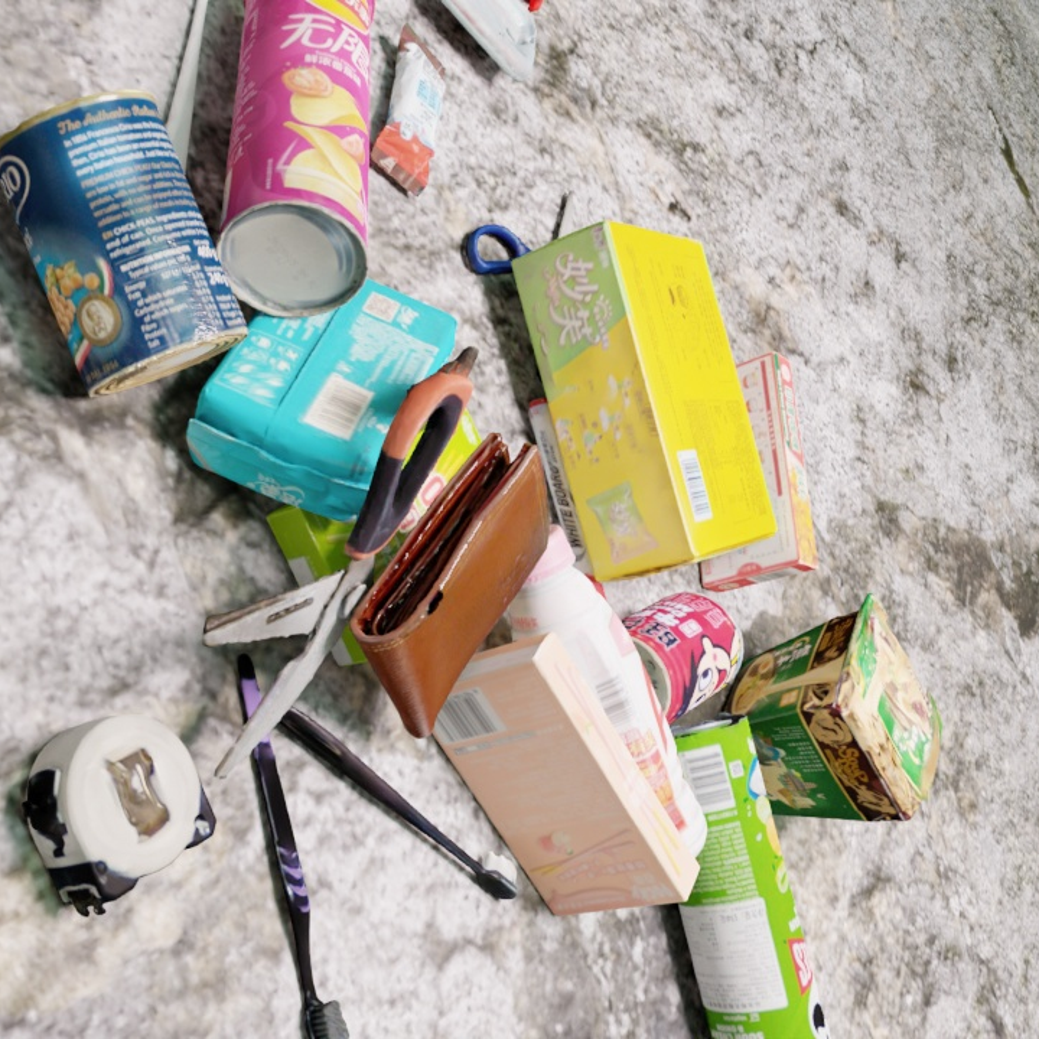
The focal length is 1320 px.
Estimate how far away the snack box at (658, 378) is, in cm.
84.1
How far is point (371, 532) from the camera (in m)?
0.586
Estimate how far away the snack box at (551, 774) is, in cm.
68.0
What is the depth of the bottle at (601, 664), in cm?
72.3
